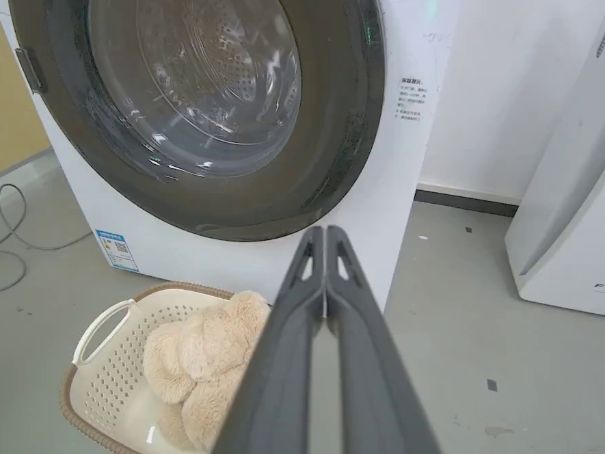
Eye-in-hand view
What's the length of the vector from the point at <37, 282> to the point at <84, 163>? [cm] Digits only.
38.9

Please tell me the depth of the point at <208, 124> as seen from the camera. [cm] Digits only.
51.6

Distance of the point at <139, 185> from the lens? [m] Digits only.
0.535

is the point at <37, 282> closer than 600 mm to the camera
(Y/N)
N

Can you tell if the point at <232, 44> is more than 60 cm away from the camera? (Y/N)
N

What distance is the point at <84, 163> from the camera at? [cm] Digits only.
58.7

